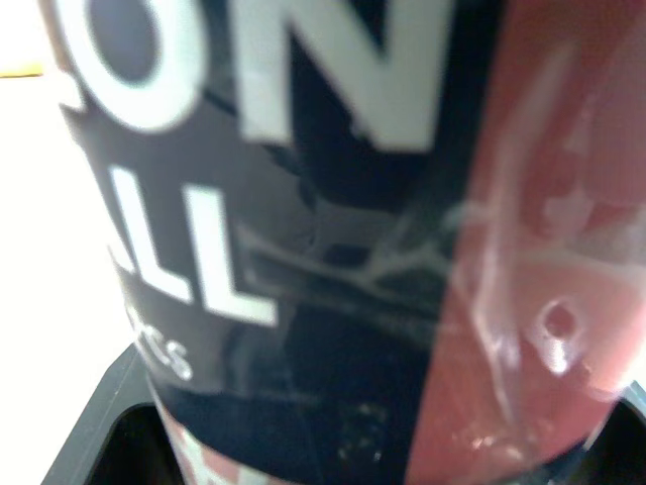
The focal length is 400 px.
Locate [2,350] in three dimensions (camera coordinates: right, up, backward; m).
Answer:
(-0.107, -0.036, -0.130)

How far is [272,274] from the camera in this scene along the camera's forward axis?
4.2cm

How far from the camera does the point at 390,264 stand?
41 millimetres

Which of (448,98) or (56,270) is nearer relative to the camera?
(448,98)

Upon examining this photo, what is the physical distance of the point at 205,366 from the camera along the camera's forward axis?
0.050 meters

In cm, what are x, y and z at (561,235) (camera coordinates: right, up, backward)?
(2.6, 0.1, -4.3)

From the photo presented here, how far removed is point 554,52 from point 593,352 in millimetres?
41

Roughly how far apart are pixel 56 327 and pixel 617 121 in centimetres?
16.6

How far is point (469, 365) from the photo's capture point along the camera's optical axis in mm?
47

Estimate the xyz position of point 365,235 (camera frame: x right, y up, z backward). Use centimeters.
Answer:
(0.4, 0.1, -4.0)

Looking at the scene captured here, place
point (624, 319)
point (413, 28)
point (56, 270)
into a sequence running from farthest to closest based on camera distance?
point (56, 270) > point (624, 319) > point (413, 28)

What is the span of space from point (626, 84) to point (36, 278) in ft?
0.646

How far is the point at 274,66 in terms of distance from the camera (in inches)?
1.32

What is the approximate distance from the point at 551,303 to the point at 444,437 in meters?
0.022

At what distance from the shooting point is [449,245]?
0.041m

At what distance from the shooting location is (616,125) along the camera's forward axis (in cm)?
3.9

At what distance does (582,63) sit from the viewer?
1.39 inches

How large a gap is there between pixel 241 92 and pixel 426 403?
41mm

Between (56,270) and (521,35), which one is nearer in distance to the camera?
(521,35)

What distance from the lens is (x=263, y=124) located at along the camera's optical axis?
36 mm

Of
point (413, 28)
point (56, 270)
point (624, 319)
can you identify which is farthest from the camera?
point (56, 270)
